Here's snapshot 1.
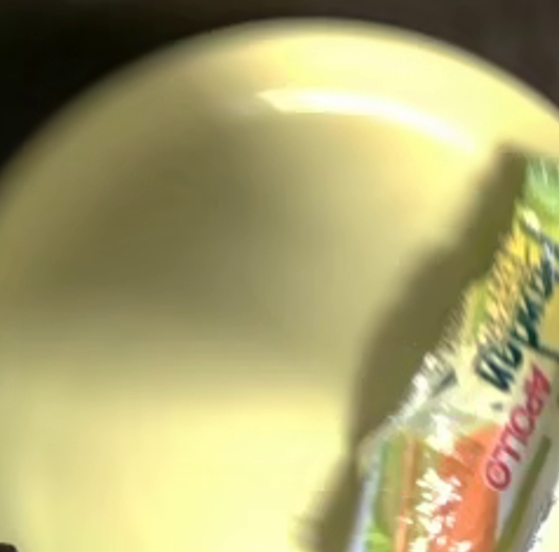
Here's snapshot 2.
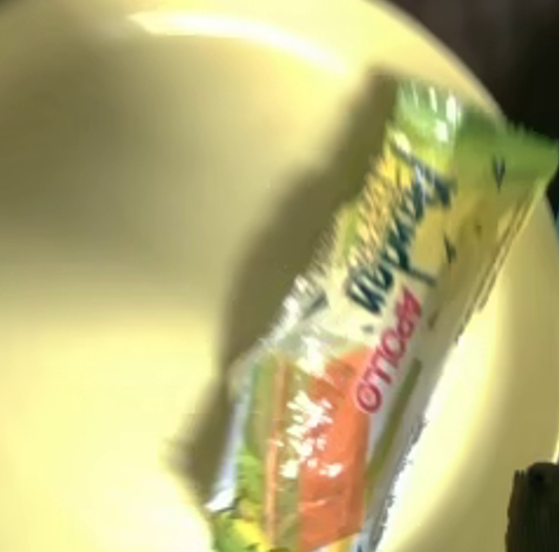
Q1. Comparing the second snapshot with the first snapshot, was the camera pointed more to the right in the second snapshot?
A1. yes

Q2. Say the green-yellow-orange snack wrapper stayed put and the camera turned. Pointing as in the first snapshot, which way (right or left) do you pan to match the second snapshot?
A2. right

